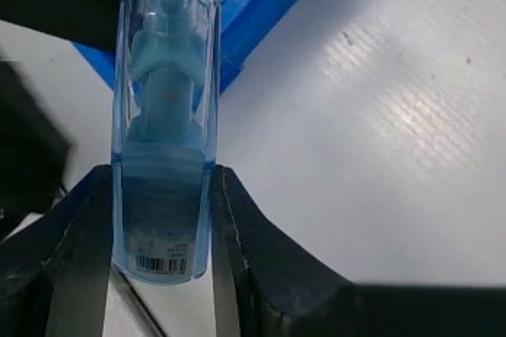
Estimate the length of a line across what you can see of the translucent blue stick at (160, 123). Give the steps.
Actual span ~ 2.4 cm
Edge pixels: (113, 122), (216, 126)
Apparent span = sqrt((216 - 113)**2 + (126 - 122)**2) = 103 px
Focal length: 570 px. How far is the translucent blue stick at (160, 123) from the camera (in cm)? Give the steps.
Distance from the camera = focal length * actual span / apparent span = 570 * 2.4 / 103 = 13.3 cm
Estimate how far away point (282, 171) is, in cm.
39.9
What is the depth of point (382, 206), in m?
0.366
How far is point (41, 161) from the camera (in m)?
0.093
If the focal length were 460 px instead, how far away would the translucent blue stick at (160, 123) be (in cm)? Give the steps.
Distance from the camera = focal length * actual span / apparent span = 460 * 2.4 / 103 = 10.7 cm
